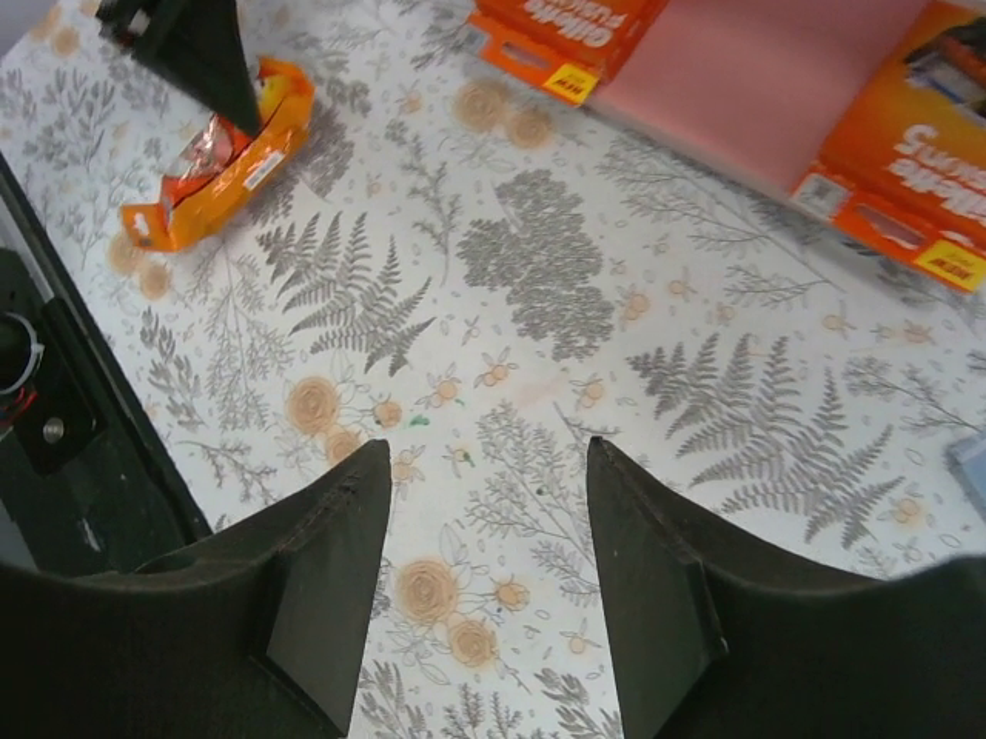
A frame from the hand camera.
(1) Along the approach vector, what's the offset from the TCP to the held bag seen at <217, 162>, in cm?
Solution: 29.6
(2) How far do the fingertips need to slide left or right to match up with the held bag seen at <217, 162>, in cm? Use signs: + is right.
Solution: -19.0
